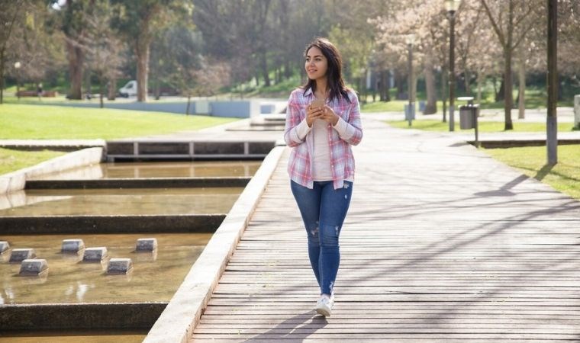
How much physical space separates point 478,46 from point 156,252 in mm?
39095

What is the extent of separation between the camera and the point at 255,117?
39781 mm

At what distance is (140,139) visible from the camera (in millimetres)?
26672

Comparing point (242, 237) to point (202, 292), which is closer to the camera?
point (202, 292)

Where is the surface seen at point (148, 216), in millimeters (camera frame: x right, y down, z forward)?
(-2140, 686, 13945)

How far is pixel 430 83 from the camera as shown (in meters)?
47.5

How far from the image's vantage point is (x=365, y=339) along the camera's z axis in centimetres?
578

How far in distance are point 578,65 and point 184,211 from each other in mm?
30508

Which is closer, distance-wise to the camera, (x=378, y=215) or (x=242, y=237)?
(x=242, y=237)

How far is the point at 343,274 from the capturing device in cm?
767

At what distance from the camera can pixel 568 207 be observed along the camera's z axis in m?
11.4

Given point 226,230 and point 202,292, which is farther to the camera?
point 226,230

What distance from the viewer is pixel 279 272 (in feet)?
25.4

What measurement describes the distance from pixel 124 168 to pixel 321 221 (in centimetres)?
1828

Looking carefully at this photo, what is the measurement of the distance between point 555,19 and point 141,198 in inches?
336

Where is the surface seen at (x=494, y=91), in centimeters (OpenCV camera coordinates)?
(1591, -619, 7162)

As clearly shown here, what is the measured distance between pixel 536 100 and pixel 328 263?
2399 inches

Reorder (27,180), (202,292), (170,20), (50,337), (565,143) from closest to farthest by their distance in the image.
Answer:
(202,292) < (50,337) < (27,180) < (565,143) < (170,20)

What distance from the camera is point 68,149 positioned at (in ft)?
80.2

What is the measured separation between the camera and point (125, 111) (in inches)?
1766

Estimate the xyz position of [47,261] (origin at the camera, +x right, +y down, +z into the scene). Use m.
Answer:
(-3.09, 1.15, 11.78)

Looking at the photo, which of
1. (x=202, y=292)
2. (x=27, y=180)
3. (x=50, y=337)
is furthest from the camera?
(x=27, y=180)

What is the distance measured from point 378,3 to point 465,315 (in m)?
57.5
